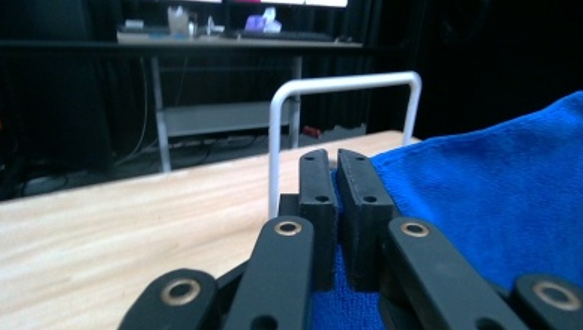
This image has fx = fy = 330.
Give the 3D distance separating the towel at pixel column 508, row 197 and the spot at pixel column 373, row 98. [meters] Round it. 1.4 metres
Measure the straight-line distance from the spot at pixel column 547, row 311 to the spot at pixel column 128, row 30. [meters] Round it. 1.5 metres
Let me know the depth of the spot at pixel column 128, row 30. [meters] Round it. 1.3 metres
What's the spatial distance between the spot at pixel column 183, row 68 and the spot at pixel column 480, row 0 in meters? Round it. 1.5 metres
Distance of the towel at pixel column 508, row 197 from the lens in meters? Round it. 0.2 metres
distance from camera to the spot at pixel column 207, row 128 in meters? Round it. 1.7 metres
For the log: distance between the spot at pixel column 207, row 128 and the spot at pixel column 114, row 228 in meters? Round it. 1.4 metres
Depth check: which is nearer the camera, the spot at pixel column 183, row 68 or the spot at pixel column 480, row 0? The spot at pixel column 480, row 0
